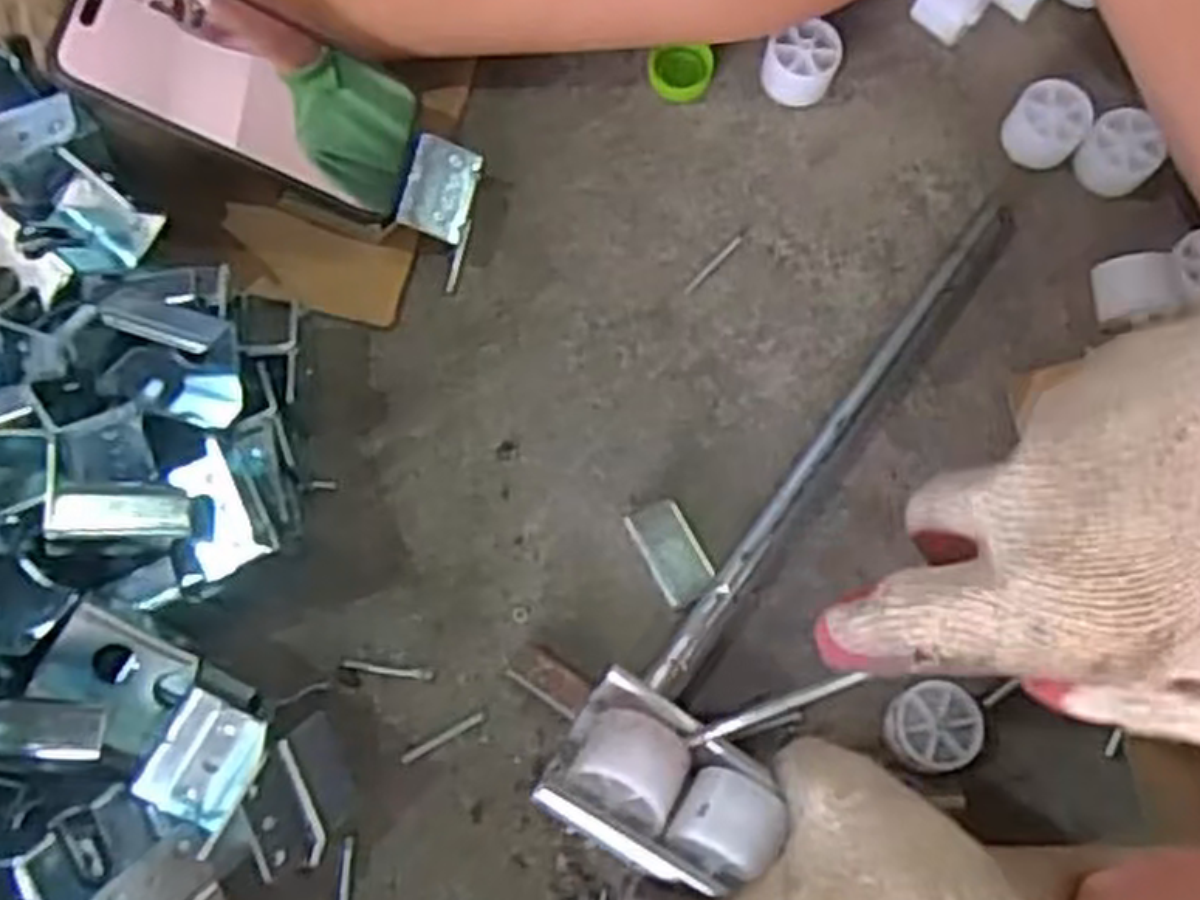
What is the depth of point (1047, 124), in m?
0.544
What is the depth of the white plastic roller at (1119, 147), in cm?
55.7
